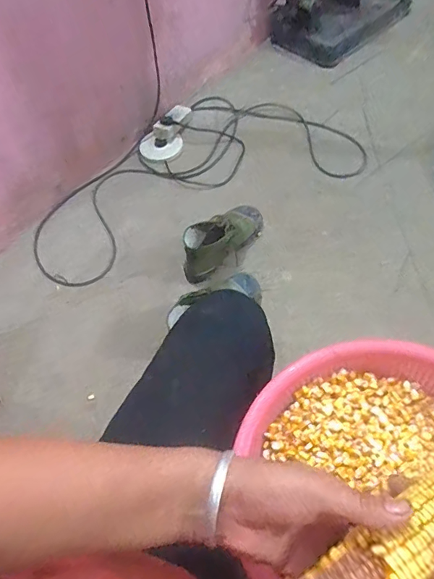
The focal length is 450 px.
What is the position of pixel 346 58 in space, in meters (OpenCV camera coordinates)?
(0.436, -0.774, 1.504)

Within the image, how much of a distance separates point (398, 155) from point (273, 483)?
1181 millimetres

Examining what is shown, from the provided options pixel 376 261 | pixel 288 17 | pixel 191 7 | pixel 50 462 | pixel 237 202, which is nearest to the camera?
pixel 50 462

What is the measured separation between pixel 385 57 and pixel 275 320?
1.061 metres

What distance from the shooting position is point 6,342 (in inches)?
39.61

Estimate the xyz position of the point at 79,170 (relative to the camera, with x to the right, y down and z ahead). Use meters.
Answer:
(-0.375, -0.325, 1.223)

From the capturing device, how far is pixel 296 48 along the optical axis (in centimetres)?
150.2

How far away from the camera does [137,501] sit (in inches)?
11.75

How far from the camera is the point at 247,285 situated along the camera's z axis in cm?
99.5

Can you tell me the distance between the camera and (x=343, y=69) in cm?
147.9

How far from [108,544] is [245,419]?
0.188 m

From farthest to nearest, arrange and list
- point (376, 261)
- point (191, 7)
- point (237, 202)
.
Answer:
point (191, 7) → point (237, 202) → point (376, 261)

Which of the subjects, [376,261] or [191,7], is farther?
[191,7]

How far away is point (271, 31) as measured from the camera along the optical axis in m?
1.509

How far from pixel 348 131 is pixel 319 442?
110.3 cm

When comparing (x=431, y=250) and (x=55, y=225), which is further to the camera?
(x=55, y=225)

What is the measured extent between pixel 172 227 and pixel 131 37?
56.0 centimetres

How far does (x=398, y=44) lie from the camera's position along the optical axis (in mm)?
1519

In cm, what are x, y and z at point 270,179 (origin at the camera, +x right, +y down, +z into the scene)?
(14.3, -29.6, 120.3)

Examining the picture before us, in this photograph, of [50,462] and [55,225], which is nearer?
[50,462]

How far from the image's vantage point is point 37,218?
3.786 ft

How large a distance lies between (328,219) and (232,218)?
238 millimetres

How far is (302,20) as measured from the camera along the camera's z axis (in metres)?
1.471
